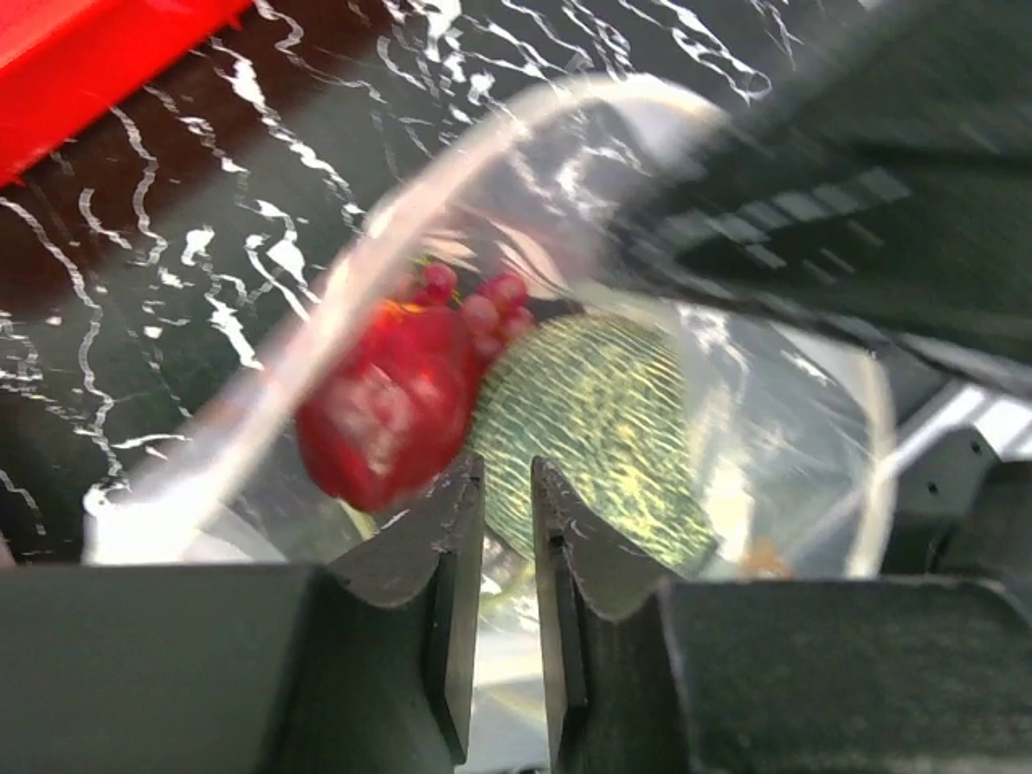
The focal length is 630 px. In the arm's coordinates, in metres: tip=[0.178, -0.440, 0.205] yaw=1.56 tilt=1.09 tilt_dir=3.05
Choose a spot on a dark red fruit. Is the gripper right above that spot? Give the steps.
Dark red fruit: at (384, 418)
Spot straight below the gripper: (457, 506)
Offset right in the image ≈ -0.034 m
Offset up in the image ≈ 0.028 m
Image right, in the arm's axes = (cos(yaw), sin(yaw)) = (cos(1.56), sin(1.56)) = (0.011, 1.000)
Image up, in the arm's axes = (-sin(yaw), cos(yaw)) = (-1.000, 0.011)
Move = offset right × image right + offset up × image up = -0.034 × (0.011, 1.000) + 0.028 × (-1.000, 0.011) = (-0.028, -0.034) m
New position = tip + move = (0.178, -0.440) + (-0.028, -0.034) = (0.150, -0.474) m
Distance to move = √((-0.028)² + (-0.034)²) = 0.044 m
Lined up (within 0.02 m)? 0.044 ≥ 0.02, so no
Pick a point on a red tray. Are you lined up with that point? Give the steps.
Red tray: at (63, 63)
Spot straight below the gripper: (457, 506)
Offset right in the image ≈ -0.197 m
Offset up in the image ≈ 0.203 m
Image right, in the arm's axes = (cos(yaw), sin(yaw)) = (cos(1.56), sin(1.56)) = (0.011, 1.000)
Image up, in the arm's axes = (-sin(yaw), cos(yaw)) = (-1.000, 0.011)
Move = offset right × image right + offset up × image up = -0.197 × (0.011, 1.000) + 0.203 × (-1.000, 0.011) = (-0.205, -0.195) m
New position = tip + move = (0.178, -0.440) + (-0.205, -0.195) = (-0.027, -0.635) m
Distance to move = √((-0.205)² + (-0.195)²) = 0.283 m
Lined up (within 0.02 m)? 0.283 ≥ 0.02, so no
